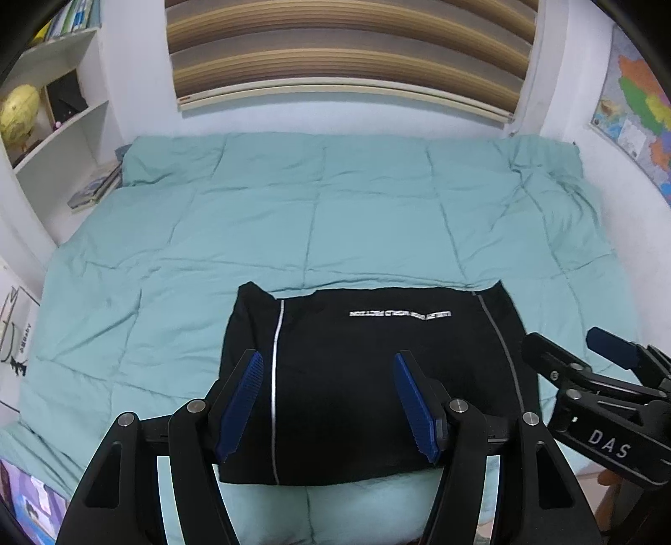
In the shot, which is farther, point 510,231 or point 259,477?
point 510,231

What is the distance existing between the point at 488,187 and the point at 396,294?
1.959 ft

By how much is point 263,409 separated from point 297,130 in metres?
0.94

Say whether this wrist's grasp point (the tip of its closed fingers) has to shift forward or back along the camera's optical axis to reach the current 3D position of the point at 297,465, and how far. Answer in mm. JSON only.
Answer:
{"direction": "forward", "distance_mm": 139}

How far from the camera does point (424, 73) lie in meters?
0.67

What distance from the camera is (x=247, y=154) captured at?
0.77 meters

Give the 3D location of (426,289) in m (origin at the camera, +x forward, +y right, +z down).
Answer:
(0.495, 0.188, 0.009)

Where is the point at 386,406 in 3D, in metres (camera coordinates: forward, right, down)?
(0.336, 0.078, 0.172)

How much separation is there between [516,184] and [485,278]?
0.50 m

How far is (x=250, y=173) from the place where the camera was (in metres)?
0.72

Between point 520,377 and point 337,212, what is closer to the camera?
point 520,377

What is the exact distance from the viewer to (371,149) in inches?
31.56

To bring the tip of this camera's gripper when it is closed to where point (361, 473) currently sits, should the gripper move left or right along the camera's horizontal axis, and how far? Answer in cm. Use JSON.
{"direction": "right", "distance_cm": 3.8}

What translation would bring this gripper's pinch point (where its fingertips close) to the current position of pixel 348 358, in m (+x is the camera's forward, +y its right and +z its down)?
(0.257, 0.025, 0.077)

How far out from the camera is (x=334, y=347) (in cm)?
39.8

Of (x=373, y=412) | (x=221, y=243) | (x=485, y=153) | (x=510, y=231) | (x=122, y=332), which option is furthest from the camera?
(x=485, y=153)

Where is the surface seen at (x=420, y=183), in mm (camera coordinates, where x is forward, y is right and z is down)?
(750, 280, -323)

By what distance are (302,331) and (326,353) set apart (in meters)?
0.05

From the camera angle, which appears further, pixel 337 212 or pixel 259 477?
pixel 337 212

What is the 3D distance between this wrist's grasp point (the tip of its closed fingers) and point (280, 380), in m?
0.25

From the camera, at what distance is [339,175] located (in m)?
0.74

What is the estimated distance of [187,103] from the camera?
660 millimetres

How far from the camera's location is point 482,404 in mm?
342

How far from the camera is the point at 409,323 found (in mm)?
444

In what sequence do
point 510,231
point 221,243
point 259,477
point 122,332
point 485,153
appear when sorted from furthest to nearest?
point 485,153, point 510,231, point 221,243, point 122,332, point 259,477

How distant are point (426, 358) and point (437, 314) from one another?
0.315 ft

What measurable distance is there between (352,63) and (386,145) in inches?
13.35
